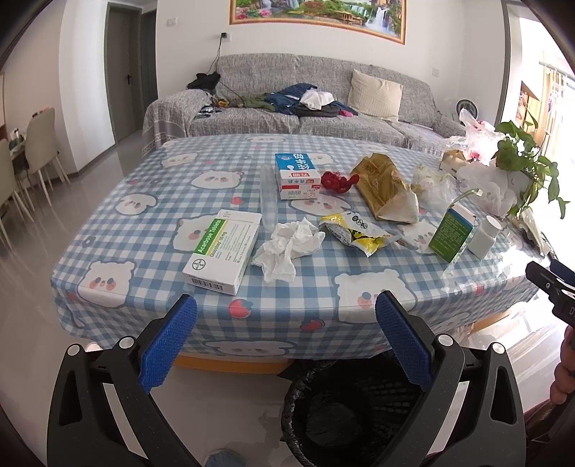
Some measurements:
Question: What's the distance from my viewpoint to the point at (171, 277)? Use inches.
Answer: Depth: 9.2 in.

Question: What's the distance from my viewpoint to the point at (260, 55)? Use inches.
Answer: Depth: 51.4 in.

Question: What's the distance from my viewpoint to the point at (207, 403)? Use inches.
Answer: Depth: 17.9 in.

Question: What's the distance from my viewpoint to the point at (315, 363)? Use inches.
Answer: Depth: 13.6 in.

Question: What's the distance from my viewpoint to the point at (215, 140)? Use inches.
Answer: Depth: 23.8 in.

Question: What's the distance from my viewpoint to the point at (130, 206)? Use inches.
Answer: Depth: 13.3 in.

